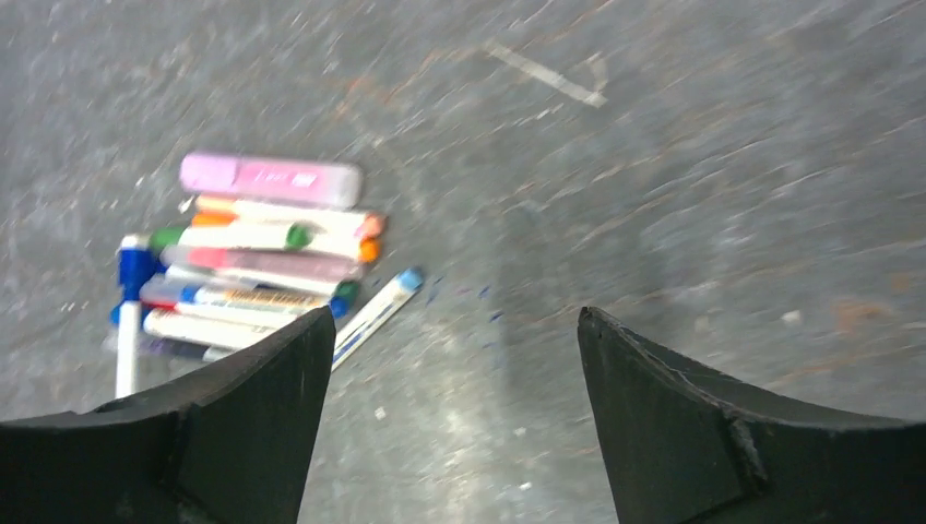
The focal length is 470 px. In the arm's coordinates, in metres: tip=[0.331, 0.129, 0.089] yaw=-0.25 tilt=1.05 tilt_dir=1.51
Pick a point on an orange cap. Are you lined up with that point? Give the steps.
Orange cap: pixel (368, 255)
Going straight down, the gripper lands at: (510, 319)
Offset right in the picture ≈ -0.071 m
Offset up in the picture ≈ 0.032 m
Picture right, in the arm's axes = (cos(yaw), sin(yaw)) = (cos(-0.25), sin(-0.25)) = (0.969, -0.247)
Picture up, in the arm's axes = (-sin(yaw), cos(yaw)) = (0.247, 0.969)
Move = offset right × picture right + offset up × picture up = -0.071 × (0.969, -0.247) + 0.032 × (0.247, 0.969) = (-0.061, 0.049) m
Goal = tip + move = (0.331, 0.129) + (-0.061, 0.049) = (0.270, 0.178) m
Distance to move = √((-0.061)² + 0.049²) = 0.078 m
Lined up (within 0.02 m)? 0.078 ≥ 0.02, so no
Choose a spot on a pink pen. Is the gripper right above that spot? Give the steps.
Pink pen: pixel (319, 185)
Going straight down, the gripper lands at: (510, 319)
Offset right in the picture ≈ -0.097 m
Offset up in the picture ≈ 0.070 m
Picture right, in the arm's axes = (cos(yaw), sin(yaw)) = (cos(-0.25), sin(-0.25)) = (0.969, -0.247)
Picture up, in the arm's axes = (-sin(yaw), cos(yaw)) = (0.247, 0.969)
Move = offset right × picture right + offset up × picture up = -0.097 × (0.969, -0.247) + 0.070 × (0.247, 0.969) = (-0.077, 0.092) m
Goal = tip + move = (0.331, 0.129) + (-0.077, 0.092) = (0.254, 0.221) m
Distance to move = √((-0.077)² + 0.092²) = 0.120 m
Lined up (within 0.02 m)? 0.120 ≥ 0.02, so no
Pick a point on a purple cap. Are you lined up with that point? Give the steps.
Purple cap: pixel (206, 169)
Going straight down, the gripper lands at: (510, 319)
Offset right in the picture ≈ -0.171 m
Offset up in the picture ≈ 0.085 m
Picture right, in the arm's axes = (cos(yaw), sin(yaw)) = (cos(-0.25), sin(-0.25)) = (0.969, -0.247)
Picture up, in the arm's axes = (-sin(yaw), cos(yaw)) = (0.247, 0.969)
Move = offset right × picture right + offset up × picture up = -0.171 × (0.969, -0.247) + 0.085 × (0.247, 0.969) = (-0.145, 0.125) m
Goal = tip + move = (0.331, 0.129) + (-0.145, 0.125) = (0.186, 0.254) m
Distance to move = √((-0.145)² + 0.125²) = 0.191 m
Lined up (within 0.02 m)? 0.191 ≥ 0.02, so no
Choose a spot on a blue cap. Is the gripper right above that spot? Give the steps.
Blue cap: pixel (410, 278)
Going straight down, the gripper lands at: (510, 319)
Offset right in the picture ≈ -0.050 m
Offset up in the picture ≈ 0.020 m
Picture right, in the arm's axes = (cos(yaw), sin(yaw)) = (cos(-0.25), sin(-0.25)) = (0.969, -0.247)
Picture up, in the arm's axes = (-sin(yaw), cos(yaw)) = (0.247, 0.969)
Move = offset right × picture right + offset up × picture up = -0.050 × (0.969, -0.247) + 0.020 × (0.247, 0.969) = (-0.044, 0.032) m
Goal = tip + move = (0.331, 0.129) + (-0.044, 0.032) = (0.287, 0.161) m
Distance to move = √((-0.044)² + 0.032²) = 0.054 m
Lined up (within 0.02 m)? 0.054 ≥ 0.02, so no
